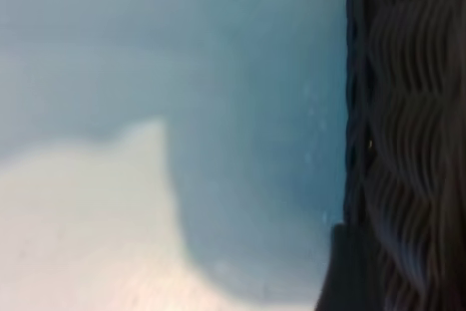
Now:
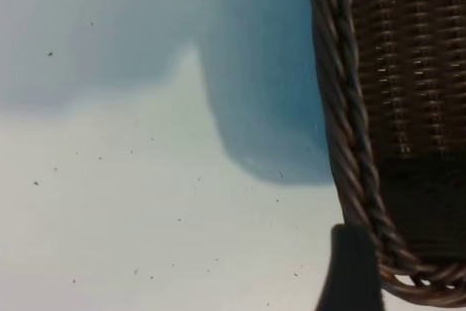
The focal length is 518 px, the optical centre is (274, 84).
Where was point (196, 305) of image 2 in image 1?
out of view
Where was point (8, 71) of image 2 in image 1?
out of view
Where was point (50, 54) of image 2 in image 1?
out of view
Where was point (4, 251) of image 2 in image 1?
out of view
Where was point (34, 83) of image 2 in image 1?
out of view
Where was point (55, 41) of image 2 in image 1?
out of view
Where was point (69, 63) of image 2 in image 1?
out of view
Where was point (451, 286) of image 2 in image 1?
out of view
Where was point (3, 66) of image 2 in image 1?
out of view
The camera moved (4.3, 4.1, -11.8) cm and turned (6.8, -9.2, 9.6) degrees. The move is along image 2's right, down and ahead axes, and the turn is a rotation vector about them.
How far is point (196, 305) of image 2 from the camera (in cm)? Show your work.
Match in image 1: out of view, so can't triangulate
Estimated depth ≈ 13.9 cm
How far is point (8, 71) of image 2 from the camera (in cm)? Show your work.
Match in image 1: out of view, so can't triangulate
Estimated depth ≈ 13.3 cm
